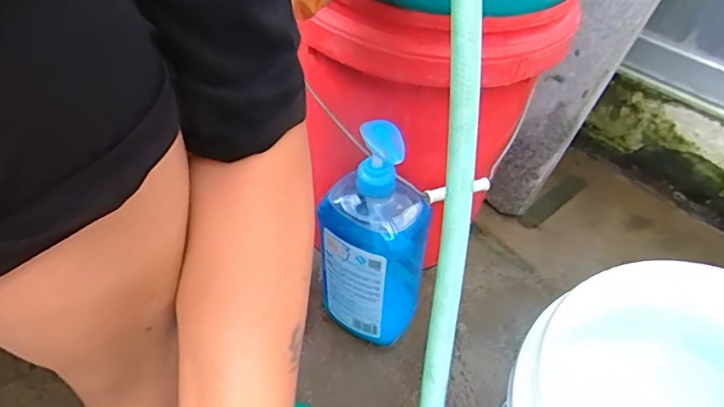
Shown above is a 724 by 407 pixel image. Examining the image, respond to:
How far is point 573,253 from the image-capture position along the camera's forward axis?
73.9cm

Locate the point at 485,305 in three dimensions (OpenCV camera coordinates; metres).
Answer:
(0.169, 0.140, 0.679)

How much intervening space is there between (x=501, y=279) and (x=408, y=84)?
0.38 m

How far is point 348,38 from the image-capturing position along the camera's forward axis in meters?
0.44

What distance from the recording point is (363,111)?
493 mm

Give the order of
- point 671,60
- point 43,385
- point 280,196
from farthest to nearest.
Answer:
point 671,60 > point 43,385 > point 280,196

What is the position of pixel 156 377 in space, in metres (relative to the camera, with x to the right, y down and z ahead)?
(-0.150, 0.128, 0.365)

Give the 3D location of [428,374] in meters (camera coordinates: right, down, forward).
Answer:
(0.052, 0.135, 0.388)

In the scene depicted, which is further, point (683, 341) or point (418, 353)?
point (418, 353)

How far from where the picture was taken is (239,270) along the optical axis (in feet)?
0.89

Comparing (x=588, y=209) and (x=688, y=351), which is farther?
(x=588, y=209)

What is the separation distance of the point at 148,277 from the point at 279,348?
8.0cm

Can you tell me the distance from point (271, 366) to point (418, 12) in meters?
0.29

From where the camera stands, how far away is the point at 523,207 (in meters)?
0.77

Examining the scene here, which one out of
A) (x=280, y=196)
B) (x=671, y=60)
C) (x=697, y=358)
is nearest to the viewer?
(x=280, y=196)

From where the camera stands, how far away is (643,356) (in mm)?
459

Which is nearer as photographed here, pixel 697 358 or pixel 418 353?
pixel 697 358

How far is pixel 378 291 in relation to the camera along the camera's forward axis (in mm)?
529

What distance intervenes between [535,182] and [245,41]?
0.60 m

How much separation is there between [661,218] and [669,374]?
1.550 feet

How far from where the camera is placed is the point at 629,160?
883mm

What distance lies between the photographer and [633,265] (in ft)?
1.26

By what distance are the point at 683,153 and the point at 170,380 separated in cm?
82.2
